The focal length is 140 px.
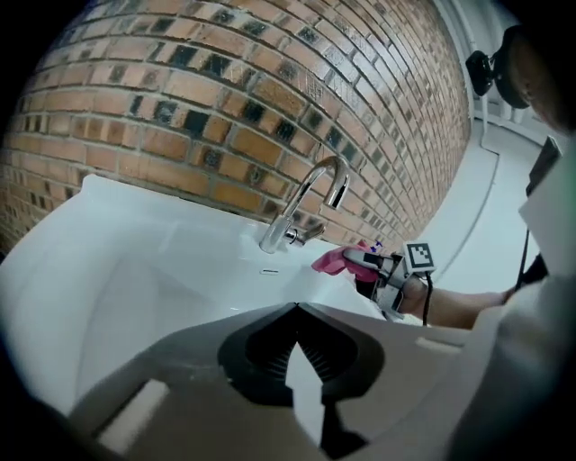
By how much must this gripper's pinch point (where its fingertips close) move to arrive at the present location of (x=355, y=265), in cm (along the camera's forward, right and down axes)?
(17.0, 13.4, 1.8)

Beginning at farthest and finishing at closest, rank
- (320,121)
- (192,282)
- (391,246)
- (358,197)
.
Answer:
(391,246) → (358,197) → (320,121) → (192,282)

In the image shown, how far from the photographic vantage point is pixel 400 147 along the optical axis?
382 mm

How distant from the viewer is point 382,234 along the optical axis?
0.671m

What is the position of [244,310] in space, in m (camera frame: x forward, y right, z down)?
(0.304, -0.117, 0.194)

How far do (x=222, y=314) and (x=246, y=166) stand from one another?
345mm

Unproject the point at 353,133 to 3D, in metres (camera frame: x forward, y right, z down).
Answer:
(0.310, 0.173, -0.277)

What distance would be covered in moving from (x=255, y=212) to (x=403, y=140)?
604mm

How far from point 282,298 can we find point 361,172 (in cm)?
45.9

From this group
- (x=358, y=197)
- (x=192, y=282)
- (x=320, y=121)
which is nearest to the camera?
(x=192, y=282)

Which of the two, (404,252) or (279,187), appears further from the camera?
(279,187)

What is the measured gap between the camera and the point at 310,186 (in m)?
0.277

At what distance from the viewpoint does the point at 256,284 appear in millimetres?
314

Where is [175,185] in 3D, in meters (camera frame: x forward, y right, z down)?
(0.243, -0.261, -0.106)

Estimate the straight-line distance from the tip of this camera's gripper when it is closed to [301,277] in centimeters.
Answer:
28.5

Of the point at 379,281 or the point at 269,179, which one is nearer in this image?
the point at 379,281

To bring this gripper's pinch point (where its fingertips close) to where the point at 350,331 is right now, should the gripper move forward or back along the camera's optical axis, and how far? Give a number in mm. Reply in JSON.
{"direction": "back", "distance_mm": 53}

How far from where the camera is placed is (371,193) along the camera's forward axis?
46.2 centimetres

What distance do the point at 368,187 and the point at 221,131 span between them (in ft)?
1.570

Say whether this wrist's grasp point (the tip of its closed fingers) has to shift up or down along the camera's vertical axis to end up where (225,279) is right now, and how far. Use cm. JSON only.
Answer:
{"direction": "down", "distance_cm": 5.2}

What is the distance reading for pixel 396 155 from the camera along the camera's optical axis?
0.398 meters

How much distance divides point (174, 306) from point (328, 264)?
1.155 ft

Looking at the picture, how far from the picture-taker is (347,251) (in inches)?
11.30

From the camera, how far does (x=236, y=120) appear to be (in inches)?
8.58

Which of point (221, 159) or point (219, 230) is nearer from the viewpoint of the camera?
point (221, 159)

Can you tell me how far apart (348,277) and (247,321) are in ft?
1.589

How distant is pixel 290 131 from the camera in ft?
0.871
